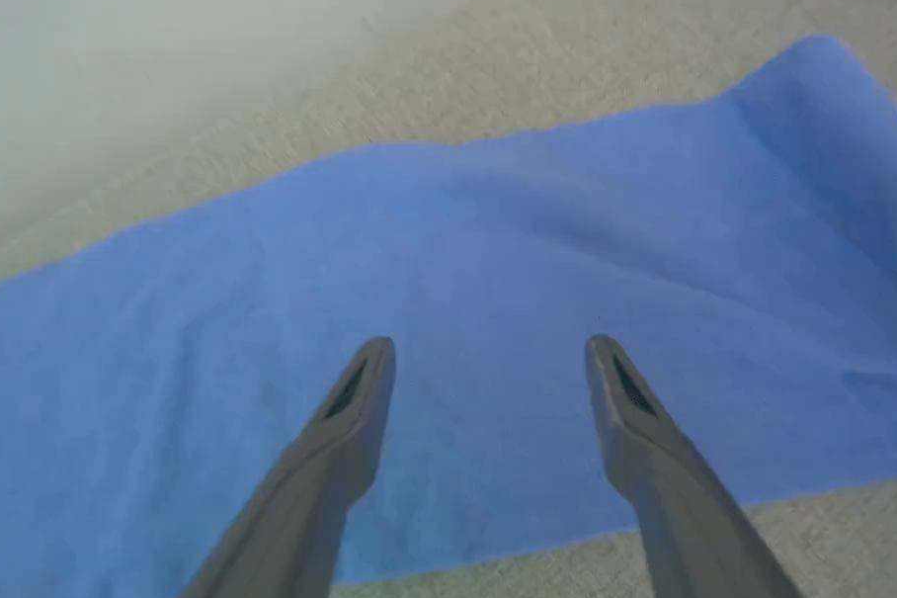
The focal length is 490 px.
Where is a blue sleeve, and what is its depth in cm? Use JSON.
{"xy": [513, 234], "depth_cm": 15.9}
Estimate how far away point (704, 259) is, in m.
0.155
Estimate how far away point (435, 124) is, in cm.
18.6
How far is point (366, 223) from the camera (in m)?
0.162
